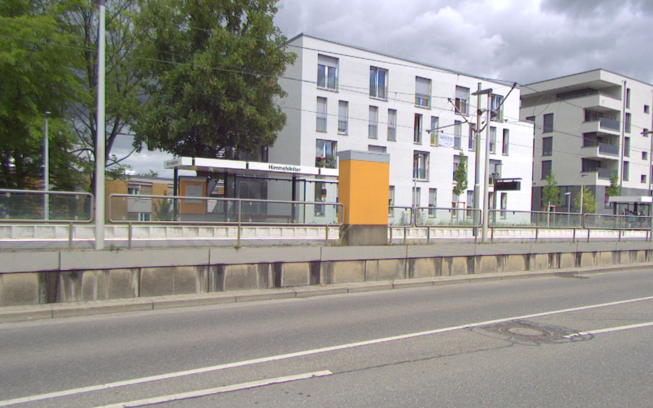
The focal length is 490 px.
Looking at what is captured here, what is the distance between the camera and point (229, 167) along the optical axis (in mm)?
20373

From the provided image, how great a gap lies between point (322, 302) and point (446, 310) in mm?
2108

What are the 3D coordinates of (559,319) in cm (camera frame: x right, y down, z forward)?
(351, 168, 740)

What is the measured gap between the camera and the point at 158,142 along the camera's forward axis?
2254cm

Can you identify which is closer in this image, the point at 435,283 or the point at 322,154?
the point at 435,283

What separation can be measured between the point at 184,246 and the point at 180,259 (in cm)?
46

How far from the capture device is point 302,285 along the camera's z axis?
9.64m

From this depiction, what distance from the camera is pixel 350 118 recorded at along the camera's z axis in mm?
38041

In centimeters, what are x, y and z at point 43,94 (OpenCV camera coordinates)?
(-1437, -535, 2474)

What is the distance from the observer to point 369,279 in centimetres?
1080

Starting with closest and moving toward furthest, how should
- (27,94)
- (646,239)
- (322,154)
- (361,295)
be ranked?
(361,295) < (646,239) < (27,94) < (322,154)

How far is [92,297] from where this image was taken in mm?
7665

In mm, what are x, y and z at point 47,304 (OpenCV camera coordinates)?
(-4229, 1457, 7285)

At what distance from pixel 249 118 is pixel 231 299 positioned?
14611mm

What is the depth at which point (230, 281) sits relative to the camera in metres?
8.99

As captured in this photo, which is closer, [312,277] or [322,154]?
[312,277]

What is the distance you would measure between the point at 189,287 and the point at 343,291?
3.01m

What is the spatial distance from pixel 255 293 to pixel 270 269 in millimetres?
842

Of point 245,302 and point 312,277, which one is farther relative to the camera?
point 312,277

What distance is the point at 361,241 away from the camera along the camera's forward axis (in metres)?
10.8

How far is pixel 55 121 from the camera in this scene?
915 inches

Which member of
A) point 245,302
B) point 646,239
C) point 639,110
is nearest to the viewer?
point 245,302

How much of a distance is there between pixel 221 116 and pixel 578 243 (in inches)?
631
